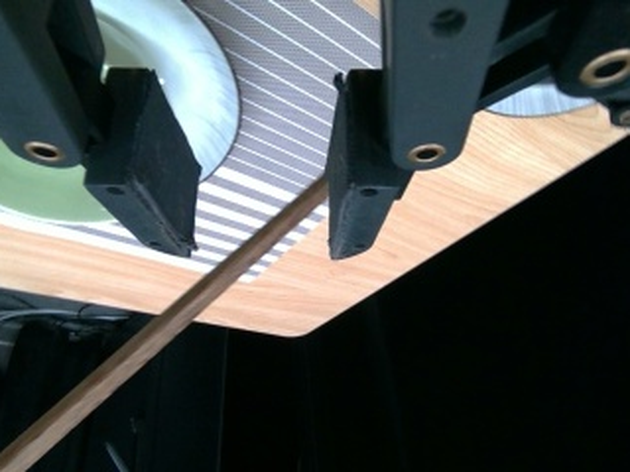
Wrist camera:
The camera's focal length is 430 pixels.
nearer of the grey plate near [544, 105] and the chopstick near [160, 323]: the chopstick
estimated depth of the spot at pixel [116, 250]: 16 inches
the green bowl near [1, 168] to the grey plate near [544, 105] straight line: 12 inches
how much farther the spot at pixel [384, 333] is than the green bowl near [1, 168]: 45 inches
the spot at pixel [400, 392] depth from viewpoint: 50 inches
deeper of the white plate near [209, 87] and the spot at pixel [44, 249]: the spot at pixel [44, 249]
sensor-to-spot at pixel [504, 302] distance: 43 inches
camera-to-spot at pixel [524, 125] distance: 13 inches
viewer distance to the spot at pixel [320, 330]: 61 inches
